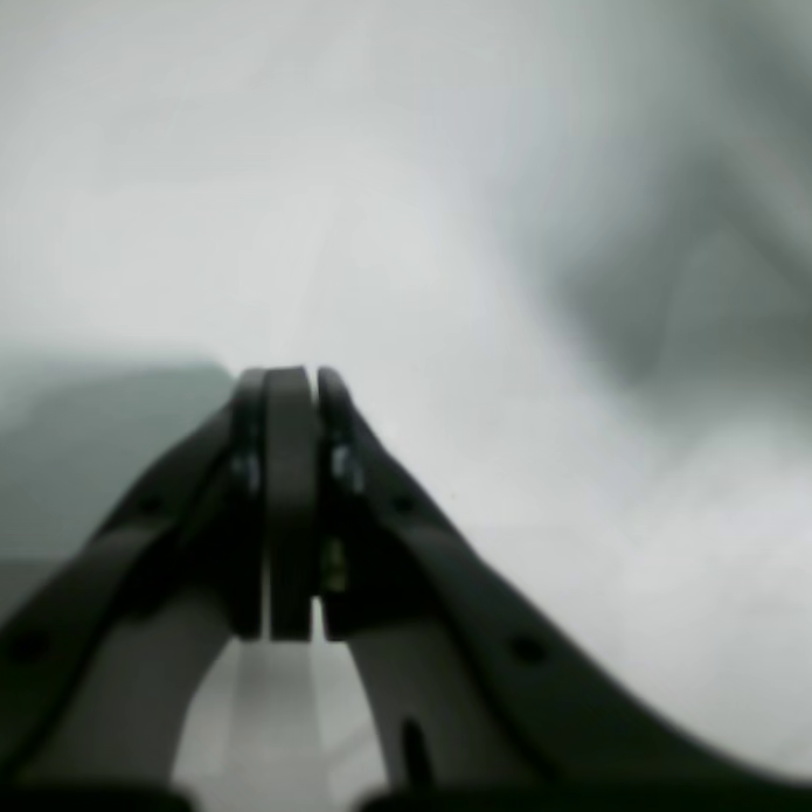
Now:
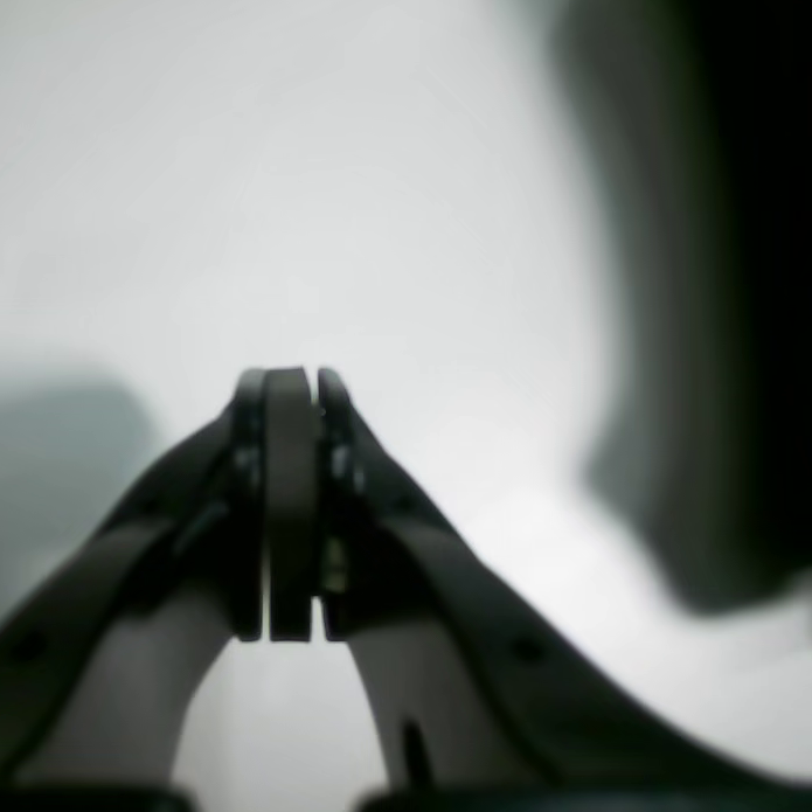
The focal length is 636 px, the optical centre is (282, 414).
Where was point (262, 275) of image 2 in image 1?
[500, 100]
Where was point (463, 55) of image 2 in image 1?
out of view
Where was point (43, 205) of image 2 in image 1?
[252, 33]
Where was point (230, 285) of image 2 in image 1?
[462, 115]
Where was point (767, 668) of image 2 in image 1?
out of view
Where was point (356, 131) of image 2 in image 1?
out of view
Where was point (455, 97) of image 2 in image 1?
out of view
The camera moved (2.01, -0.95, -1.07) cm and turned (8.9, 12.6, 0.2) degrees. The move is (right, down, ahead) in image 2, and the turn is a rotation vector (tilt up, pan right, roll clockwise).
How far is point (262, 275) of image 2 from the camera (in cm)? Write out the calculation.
Match in image 1: (500, 100)
Lens distortion: small
Without the rotation = (500, 100) rotated by (-8.9, -12.6, -0.2) degrees = (343, 226)
Shift in x = 343 − 262 = 81 px
Pixels from centre = 343 − 282 = 61 px
Depth = (focal length × move right − pixels from centre × move ahead) / shift = (636 × 2.01 − 61 × (-1.07)) / 81 = (1278.36 − (-65.27)) / 81 = 1343.63 / 81 = 16.6 cm
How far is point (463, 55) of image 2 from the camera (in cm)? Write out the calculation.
Match in image 1: out of view, so can't triangulate
Estimated depth ≈ 17.7 cm
